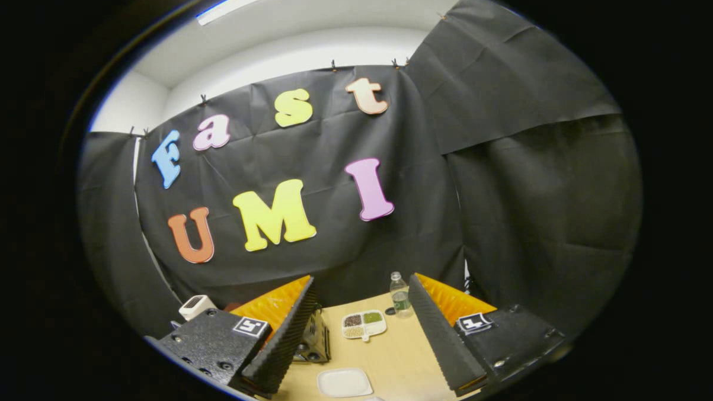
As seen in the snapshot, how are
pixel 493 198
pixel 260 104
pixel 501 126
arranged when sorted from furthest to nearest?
pixel 260 104
pixel 493 198
pixel 501 126

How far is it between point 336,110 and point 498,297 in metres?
1.457

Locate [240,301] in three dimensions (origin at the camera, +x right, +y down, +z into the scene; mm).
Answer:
(-590, 573, 706)

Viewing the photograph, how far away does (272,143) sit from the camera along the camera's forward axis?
2.927ft

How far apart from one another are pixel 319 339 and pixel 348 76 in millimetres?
1577

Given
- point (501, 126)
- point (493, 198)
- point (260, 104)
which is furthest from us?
point (260, 104)

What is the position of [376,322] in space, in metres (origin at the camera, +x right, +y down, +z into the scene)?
(0.068, 0.493, 0.552)

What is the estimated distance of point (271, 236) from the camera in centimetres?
80.9

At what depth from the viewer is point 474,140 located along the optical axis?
0.693m

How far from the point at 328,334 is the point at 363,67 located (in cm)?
175.6

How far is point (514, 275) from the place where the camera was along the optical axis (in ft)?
1.846

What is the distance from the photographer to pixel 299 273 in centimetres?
79.8

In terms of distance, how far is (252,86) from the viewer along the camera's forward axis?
869 millimetres

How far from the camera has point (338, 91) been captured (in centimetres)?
102.3

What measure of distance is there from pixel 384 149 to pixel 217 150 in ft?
2.970

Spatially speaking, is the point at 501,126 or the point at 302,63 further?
the point at 302,63

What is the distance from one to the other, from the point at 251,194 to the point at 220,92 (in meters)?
0.878

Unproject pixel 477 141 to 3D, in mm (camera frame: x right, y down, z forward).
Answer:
(521, -293, 674)

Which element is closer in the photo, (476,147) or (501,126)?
(501,126)

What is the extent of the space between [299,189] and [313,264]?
0.404 meters

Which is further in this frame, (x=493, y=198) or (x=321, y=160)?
(x=321, y=160)

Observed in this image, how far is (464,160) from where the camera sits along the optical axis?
811 mm

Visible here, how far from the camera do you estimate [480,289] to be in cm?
81.7
